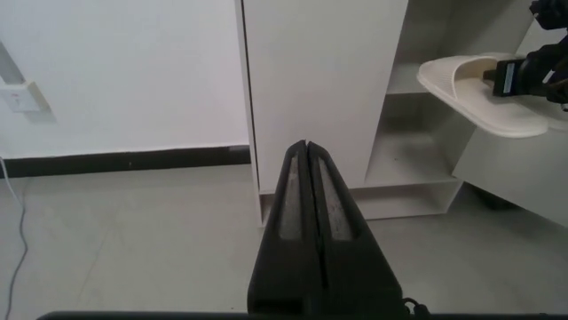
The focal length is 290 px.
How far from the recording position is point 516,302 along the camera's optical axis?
55.9cm

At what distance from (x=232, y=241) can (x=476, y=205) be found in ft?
2.007

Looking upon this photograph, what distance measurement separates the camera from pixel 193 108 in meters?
0.699

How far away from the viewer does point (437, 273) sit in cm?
60.0

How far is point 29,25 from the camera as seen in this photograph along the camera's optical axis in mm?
561

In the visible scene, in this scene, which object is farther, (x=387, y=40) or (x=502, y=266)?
(x=502, y=266)

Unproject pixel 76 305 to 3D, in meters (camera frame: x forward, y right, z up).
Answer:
(0.547, -0.390, -0.272)

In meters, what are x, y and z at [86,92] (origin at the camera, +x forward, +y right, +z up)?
(0.649, -0.439, 0.161)

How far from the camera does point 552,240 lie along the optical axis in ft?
2.150

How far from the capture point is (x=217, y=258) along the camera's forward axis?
0.617 meters

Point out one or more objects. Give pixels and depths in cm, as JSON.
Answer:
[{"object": "cream slippers", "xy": [469, 84], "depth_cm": 35.4}]

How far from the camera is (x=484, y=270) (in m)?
0.607

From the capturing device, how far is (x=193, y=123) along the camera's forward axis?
28.45 inches

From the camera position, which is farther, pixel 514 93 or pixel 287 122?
pixel 287 122

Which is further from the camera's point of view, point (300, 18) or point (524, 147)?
point (524, 147)

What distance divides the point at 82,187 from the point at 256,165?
1.704 ft

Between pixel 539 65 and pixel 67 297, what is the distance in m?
0.812

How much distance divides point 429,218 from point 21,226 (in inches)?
37.92
